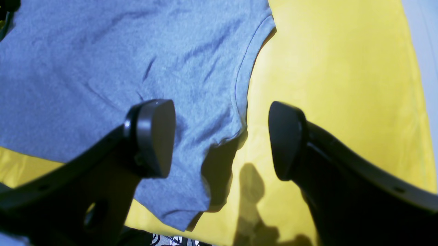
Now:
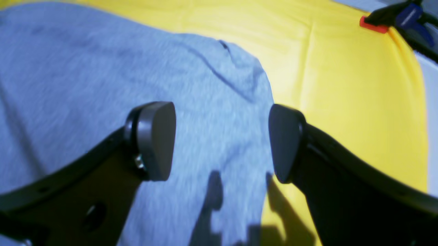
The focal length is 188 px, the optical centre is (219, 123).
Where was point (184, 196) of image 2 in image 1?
[177, 60]
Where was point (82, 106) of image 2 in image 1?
[88, 24]
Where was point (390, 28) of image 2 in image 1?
out of view
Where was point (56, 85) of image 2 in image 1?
[66, 17]
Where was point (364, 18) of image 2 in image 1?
out of view
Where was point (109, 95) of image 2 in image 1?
[105, 11]
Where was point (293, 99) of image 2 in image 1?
out of view
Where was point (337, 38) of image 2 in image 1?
out of view
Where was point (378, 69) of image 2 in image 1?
out of view
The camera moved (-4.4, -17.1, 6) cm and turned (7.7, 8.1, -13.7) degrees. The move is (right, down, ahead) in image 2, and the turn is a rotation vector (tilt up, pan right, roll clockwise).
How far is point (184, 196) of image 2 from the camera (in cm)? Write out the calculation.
In image 1: (177, 60)
Lens distortion: small
Corrected for the turn = (177, 60) rotated by (-7.7, -8.1, 13.7) degrees = (164, 74)
Parallax in y = 74 - 196 = -122 px
Pixels from centre = 74 - 123 = -49 px
Depth = (focal length * move down - pixels from centre * move ahead) / parallax = (188 * (-17.1) - (-49) * 6) / (-122) = (-3214.8 - (-294)) / (-122) = -2920.8 / (-122) = 23.9 cm
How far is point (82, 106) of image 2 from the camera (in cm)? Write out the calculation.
In image 1: (88, 24)
Lens distortion: small
Corrected for the turn = (88, 24) rotated by (-7.7, -8.1, 13.7) degrees = (83, 14)
Parallax in y = 14 - 106 = -92 px
Pixels from centre = 14 - 123 = -109 px
Depth = (focal length * move down - pixels from centre * move ahead) / parallax = (188 * (-17.1) - (-109) * 6) / (-92) = (-3214.8 - (-654)) / (-92) = -2560.8 / (-92) = 27.8 cm
